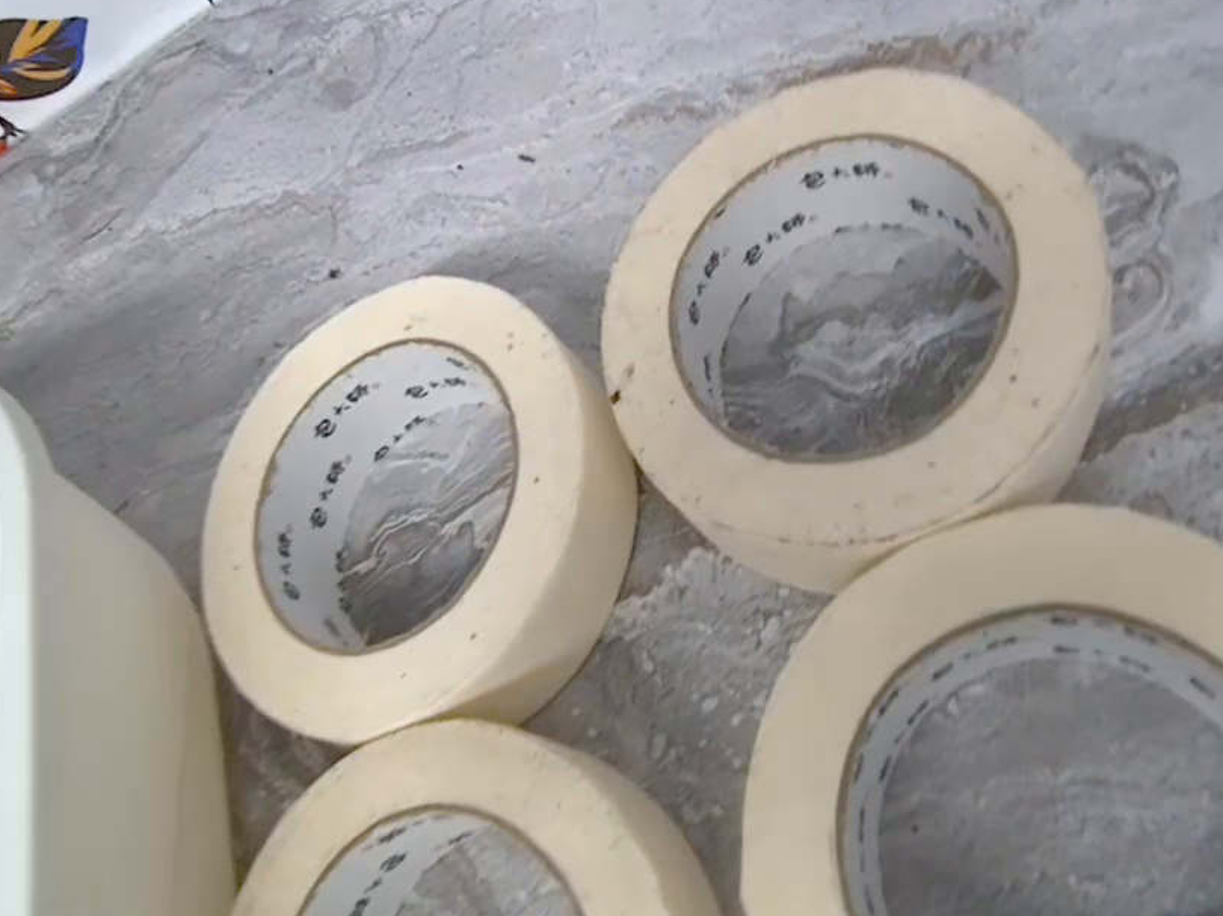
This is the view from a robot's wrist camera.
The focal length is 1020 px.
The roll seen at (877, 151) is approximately eleven centimetres in width.
